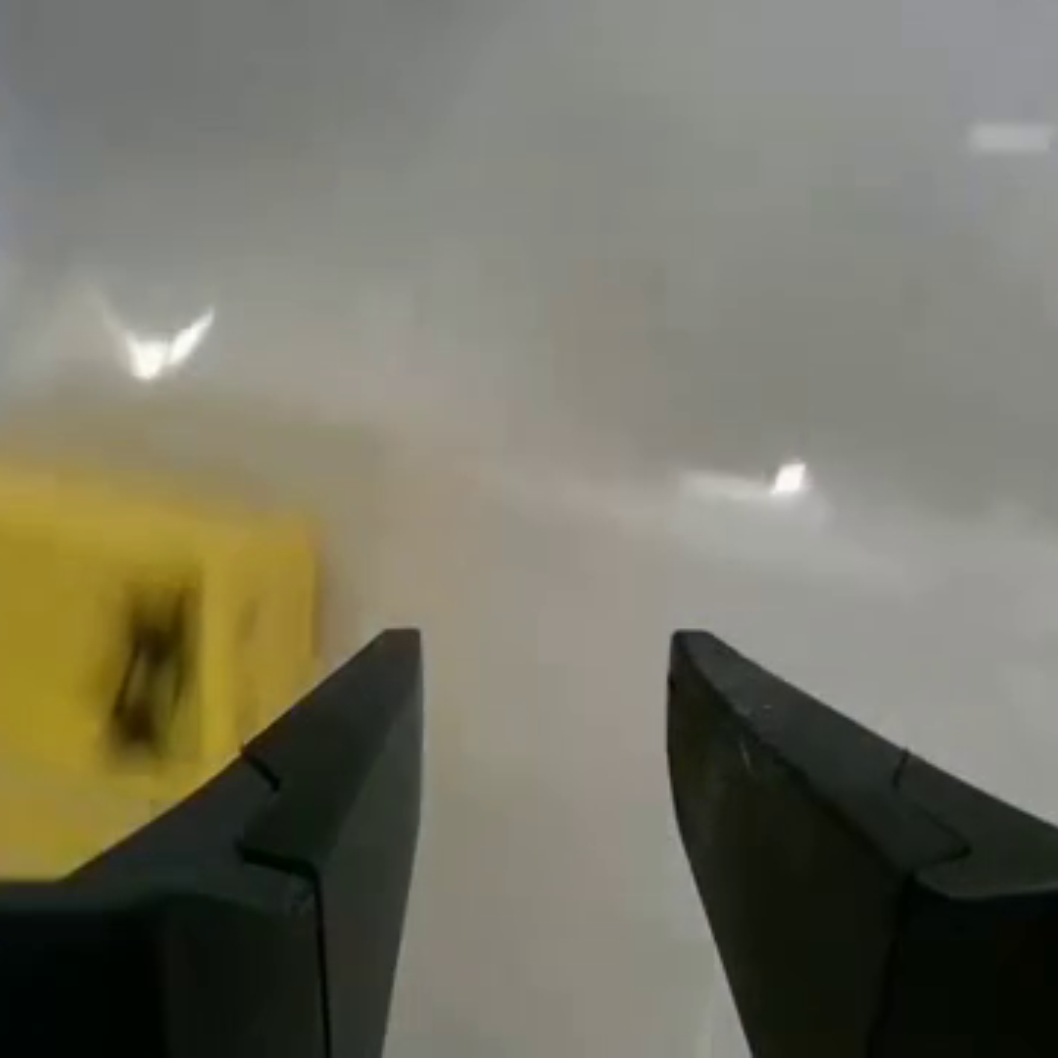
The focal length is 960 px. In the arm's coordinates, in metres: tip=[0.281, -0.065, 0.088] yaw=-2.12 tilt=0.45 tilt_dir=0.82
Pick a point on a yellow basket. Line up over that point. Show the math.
Yellow basket: pixel (13, 642)
Going straight down, the gripper lands at: (728, 510)
Error right in the image ≈ -0.191 m
Error up in the image ≈ -0.057 m
Image right, in the arm's axes = (cos(yaw), sin(yaw)) = (cos(-2.12), sin(-2.12)) = (-0.522, -0.853)
Image up, in the arm's axes = (-sin(yaw), cos(yaw)) = (0.853, -0.522)
Move = error right × image right + error up × image up = -0.191 × (-0.522, -0.853) + (-0.057) × (0.853, -0.522) = (0.051, 0.193) m
Target = tip + move = (0.281, -0.065) + (0.051, 0.193) = (0.332, 0.128) m
Length of the move = √(0.051² + 0.193²) = 0.200 m
Lined up already (within 0.02 m)? 0.200 ≥ 0.02, so no
